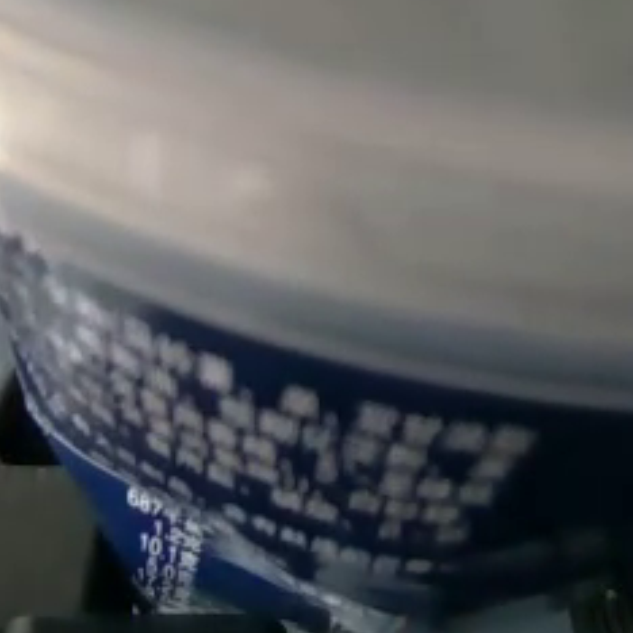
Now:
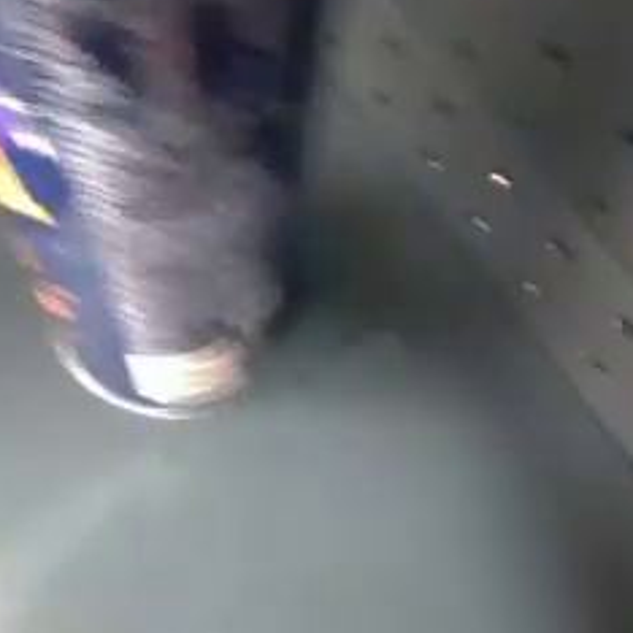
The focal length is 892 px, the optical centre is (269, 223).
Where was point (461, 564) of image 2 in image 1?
out of view
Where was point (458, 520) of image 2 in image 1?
out of view
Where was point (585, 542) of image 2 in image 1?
out of view
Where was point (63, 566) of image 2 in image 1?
out of view
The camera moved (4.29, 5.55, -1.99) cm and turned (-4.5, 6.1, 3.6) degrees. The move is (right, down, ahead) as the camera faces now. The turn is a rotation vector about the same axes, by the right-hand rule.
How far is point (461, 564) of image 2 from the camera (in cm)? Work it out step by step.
Match in image 1: out of view, so can't triangulate
Depth by eye ≈ 23.9 cm
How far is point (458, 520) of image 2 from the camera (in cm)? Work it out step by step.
Match in image 1: out of view, so can't triangulate
Depth by eye ≈ 24.4 cm
